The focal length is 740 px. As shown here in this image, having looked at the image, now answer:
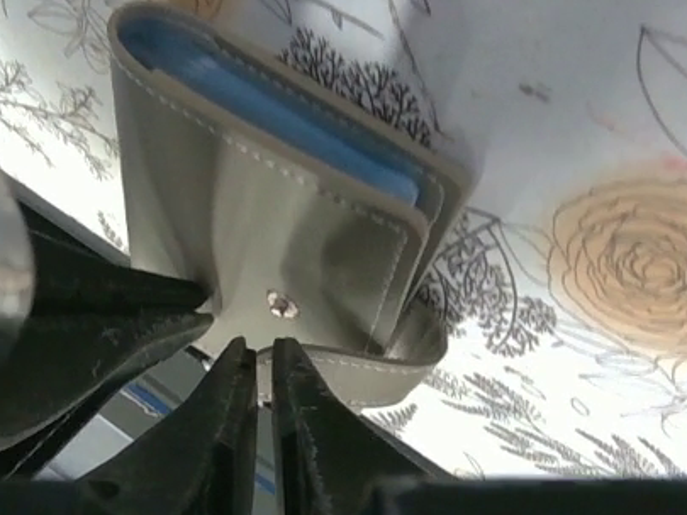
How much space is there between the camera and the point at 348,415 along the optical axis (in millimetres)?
100

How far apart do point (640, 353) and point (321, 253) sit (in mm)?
64

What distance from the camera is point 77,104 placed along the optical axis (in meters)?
0.188

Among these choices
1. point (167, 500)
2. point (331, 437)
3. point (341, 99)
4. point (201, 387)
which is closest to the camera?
point (167, 500)

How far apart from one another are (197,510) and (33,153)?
17.9 centimetres

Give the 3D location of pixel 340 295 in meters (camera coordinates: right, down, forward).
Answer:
(-0.001, 0.008, 0.155)

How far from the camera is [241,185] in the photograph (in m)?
0.144

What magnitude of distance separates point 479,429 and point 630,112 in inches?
4.08

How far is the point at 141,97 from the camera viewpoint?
13.9cm

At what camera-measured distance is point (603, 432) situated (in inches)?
6.62

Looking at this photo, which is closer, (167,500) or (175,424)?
(167,500)

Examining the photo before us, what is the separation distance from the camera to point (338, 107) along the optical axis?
0.139m

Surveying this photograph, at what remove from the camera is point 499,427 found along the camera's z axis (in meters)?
0.188

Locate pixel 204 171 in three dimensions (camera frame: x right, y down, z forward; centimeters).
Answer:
(-2.8, -1.7, 14.6)

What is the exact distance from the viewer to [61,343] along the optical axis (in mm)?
127

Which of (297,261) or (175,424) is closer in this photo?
(175,424)

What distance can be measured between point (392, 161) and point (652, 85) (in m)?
0.045

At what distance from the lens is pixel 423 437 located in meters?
0.211

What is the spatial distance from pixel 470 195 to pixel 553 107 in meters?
0.026

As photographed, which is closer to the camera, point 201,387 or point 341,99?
point 201,387

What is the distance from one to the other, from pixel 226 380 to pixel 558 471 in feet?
0.358

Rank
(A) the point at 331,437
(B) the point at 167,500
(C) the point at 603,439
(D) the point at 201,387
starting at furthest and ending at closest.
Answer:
(C) the point at 603,439
(D) the point at 201,387
(A) the point at 331,437
(B) the point at 167,500

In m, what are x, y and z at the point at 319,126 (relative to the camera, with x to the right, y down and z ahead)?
(-0.005, -0.024, 0.137)
